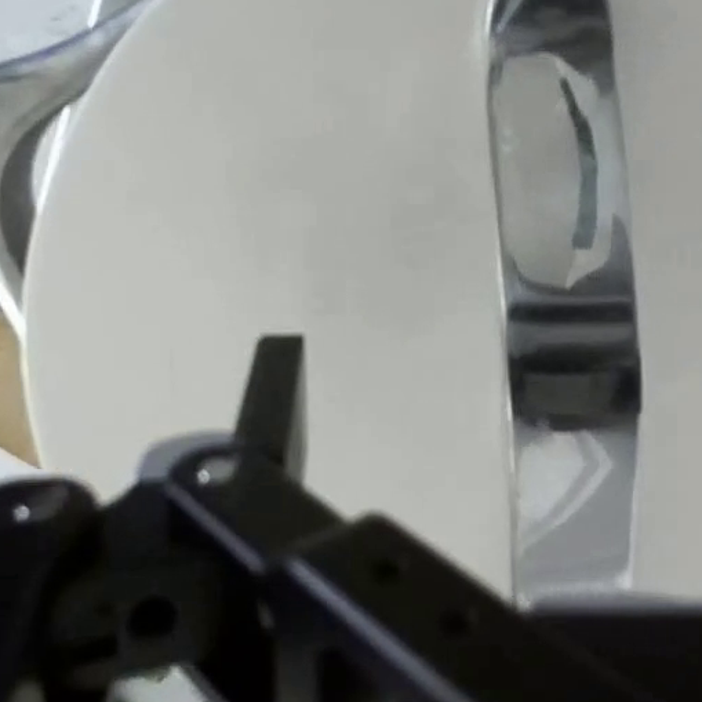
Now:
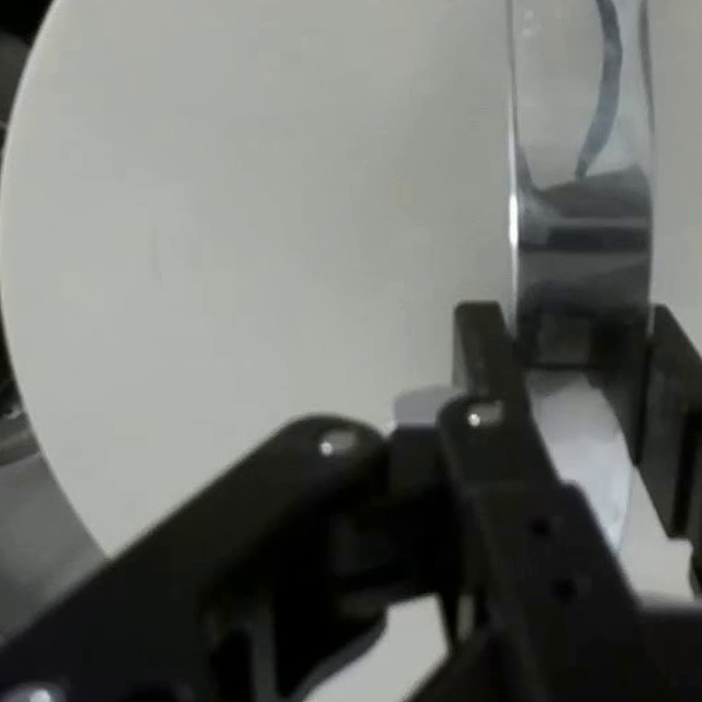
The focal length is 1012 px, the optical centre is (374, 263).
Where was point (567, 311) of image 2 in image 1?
moved
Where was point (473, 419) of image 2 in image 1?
on the gripper
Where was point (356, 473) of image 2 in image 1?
on the gripper
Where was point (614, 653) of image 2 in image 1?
on the gripper
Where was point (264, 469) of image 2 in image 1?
on the gripper
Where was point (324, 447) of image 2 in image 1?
on the gripper
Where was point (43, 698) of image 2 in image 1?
on the gripper
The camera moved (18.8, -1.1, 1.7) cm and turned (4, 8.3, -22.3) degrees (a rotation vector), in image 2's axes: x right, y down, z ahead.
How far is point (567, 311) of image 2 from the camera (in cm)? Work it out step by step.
Match in image 1: it moved, so can't triangulate
Estimated depth ~ 16.1 cm
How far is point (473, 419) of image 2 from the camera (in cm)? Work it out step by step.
Match in image 1: it moves with the camera, so can't triangulate
Estimated depth ~ 12.6 cm
